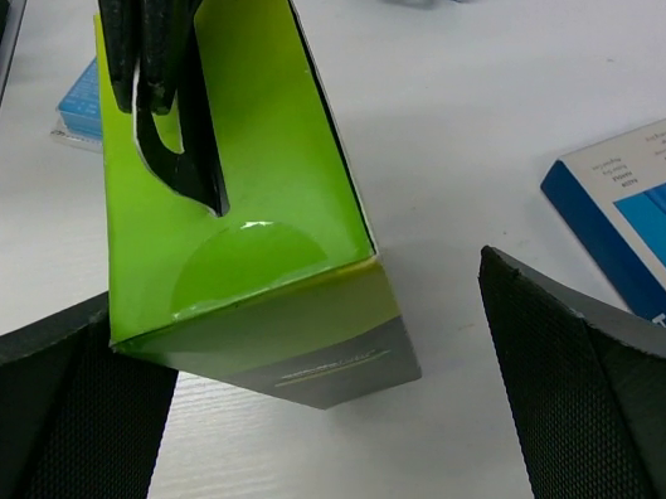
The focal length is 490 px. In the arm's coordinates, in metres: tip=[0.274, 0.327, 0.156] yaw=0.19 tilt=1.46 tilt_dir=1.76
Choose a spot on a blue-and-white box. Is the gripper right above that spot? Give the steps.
Blue-and-white box: pixel (654, 197)
Going straight down, the gripper lands at: (336, 266)
Error right in the image ≈ 0.196 m
Error up in the image ≈ 0.100 m
Image right, in the arm's axes = (cos(yaw), sin(yaw)) = (cos(0.19), sin(0.19)) = (0.982, 0.189)
Image up, in the arm's axes = (-sin(yaw), cos(yaw)) = (-0.189, 0.982)
Move = error right · image right + error up · image up = 0.196 · (0.982, 0.189) + 0.100 · (-0.189, 0.982) = (0.174, 0.135) m
New position = tip + move = (0.274, 0.327) + (0.174, 0.135) = (0.448, 0.462) m
Distance to move = √(0.174² + 0.135²) = 0.220 m
Lined up (within 0.02 m)? 0.220 ≥ 0.02, so no
